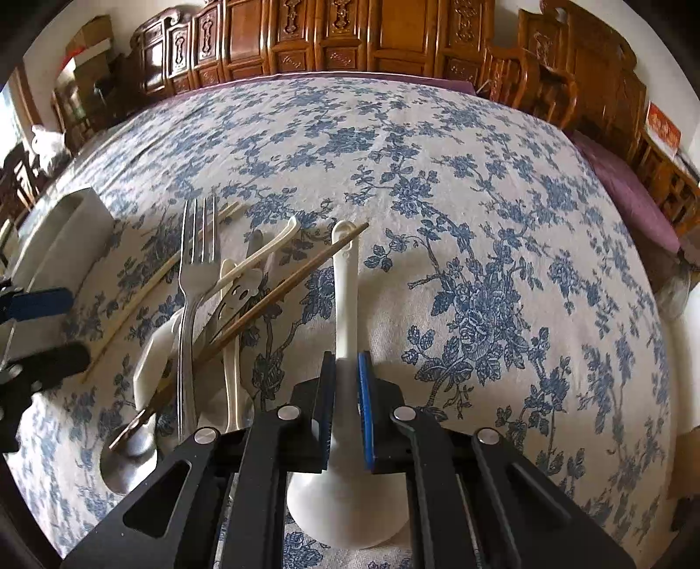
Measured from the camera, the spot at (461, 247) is seventeen centimetres away.
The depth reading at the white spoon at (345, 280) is fifteen centimetres.
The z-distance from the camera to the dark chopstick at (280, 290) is fifteen centimetres.
